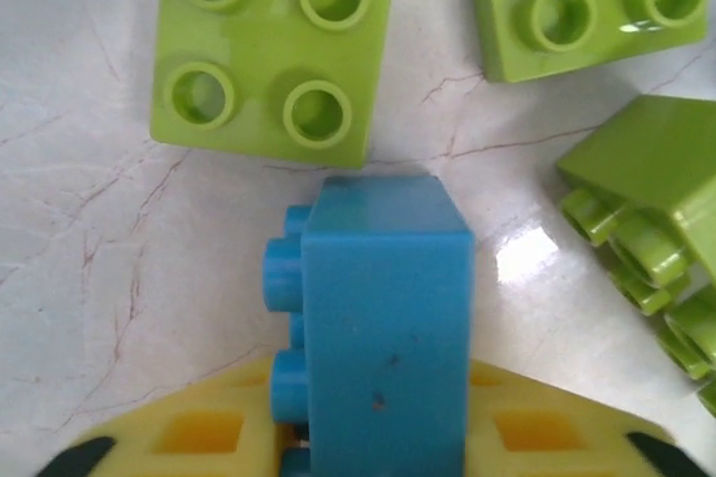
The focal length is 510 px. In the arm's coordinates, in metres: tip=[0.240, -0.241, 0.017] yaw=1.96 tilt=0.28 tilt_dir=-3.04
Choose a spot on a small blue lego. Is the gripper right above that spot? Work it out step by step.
Small blue lego: at (378, 343)
Spot straight below the gripper: (368, 382)
Gap right in the image ≈ -0.001 m
Gap up in the image ≈ 0.023 m
Image right, in the arm's axes = (cos(yaw), sin(yaw)) = (cos(1.96), sin(1.96)) = (-0.379, 0.925)
Image up, in the arm's axes = (-sin(yaw), cos(yaw)) = (-0.925, -0.379)
Move = gap right · image right + gap up · image up = -0.001 · (-0.379, 0.925) + 0.023 · (-0.925, -0.379) = (-0.021, -0.010) m
Target = tip + move = (0.240, -0.241) + (-0.021, -0.010) = (0.219, -0.251) m
Distance to move = √((-0.021)² + (-0.010)²) = 0.023 m
Lined up (within 0.02 m)? 0.023 ≥ 0.02, so no
